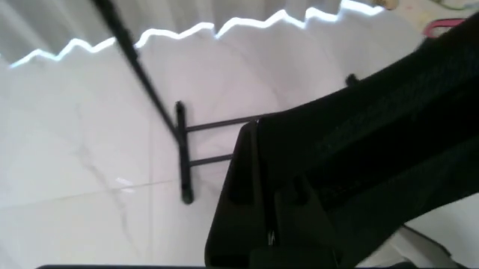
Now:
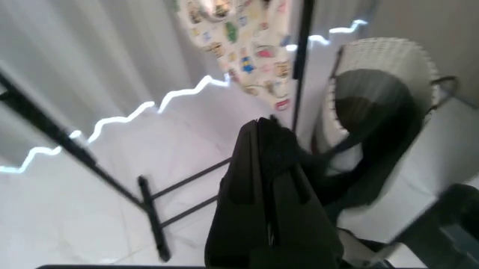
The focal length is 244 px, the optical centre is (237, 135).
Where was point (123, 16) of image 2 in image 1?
out of view
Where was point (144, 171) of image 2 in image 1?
[184, 98]
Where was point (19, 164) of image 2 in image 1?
[56, 51]
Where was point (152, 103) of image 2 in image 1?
[211, 25]
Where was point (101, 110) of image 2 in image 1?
[153, 19]
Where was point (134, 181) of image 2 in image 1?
[172, 105]
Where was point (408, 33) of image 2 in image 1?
out of view
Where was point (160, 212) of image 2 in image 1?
[193, 148]
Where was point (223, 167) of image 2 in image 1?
hidden
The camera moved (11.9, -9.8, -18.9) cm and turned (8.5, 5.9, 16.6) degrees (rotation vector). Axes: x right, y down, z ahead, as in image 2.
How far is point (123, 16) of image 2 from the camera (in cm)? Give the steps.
Same point in image 1: out of view, so can't triangulate
Depth ≈ 98.7 cm
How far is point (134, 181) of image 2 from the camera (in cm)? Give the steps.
Same point in image 1: (172, 105)
Lens distortion: small
Corrected for the turn = (172, 105) rotated by (-8.5, -5.9, -16.6) degrees = (144, 165)
Disparity in y = 165 − 181 = -16 px
Pixels from centre = 165 − 135 = 30 px
Depth = (focal length × move down − pixels from centre × move ahead) / disparity = (244 × (-9.8) − 30 × (-18.9)) / (-16) = (-2391.2 − (-567)) / (-16) = -1824.2 / (-16) = 114.0 cm
